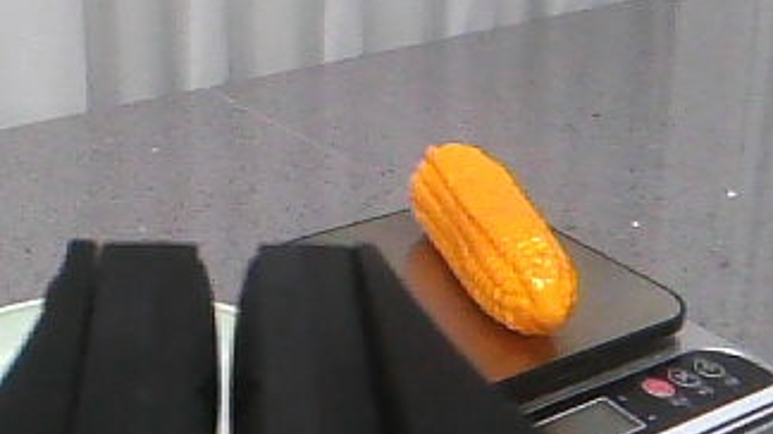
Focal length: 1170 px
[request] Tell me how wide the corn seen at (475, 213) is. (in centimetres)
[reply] I'd say 4.5 cm.
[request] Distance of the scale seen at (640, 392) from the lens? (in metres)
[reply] About 0.462 m.
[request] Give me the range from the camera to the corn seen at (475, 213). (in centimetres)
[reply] The camera is 50.2 cm from the corn seen at (475, 213).
